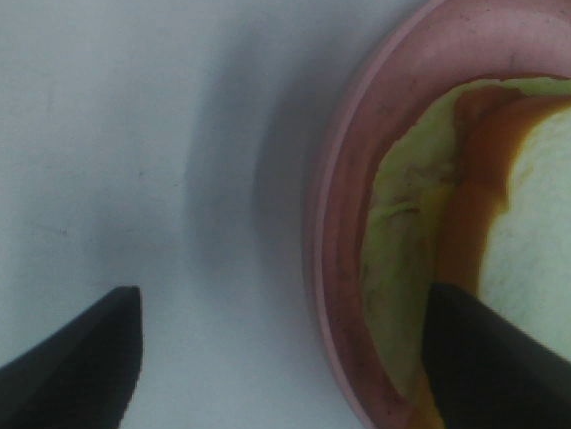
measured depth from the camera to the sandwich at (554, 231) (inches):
6.9
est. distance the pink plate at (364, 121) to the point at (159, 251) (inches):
3.4
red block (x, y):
Not in the image
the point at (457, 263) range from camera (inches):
6.5
